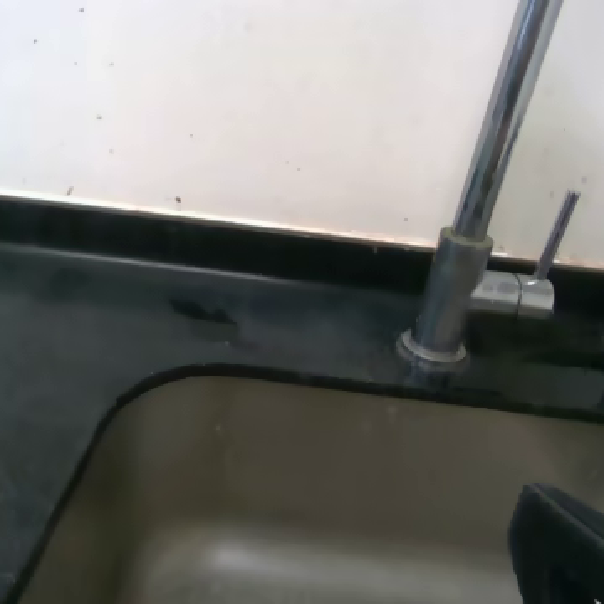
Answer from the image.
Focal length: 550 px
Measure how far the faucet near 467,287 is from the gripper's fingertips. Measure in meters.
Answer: About 0.332 meters straight-line.
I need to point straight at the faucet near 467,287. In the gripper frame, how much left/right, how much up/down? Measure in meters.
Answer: Shift 0.151 meters right and 0.095 meters down.
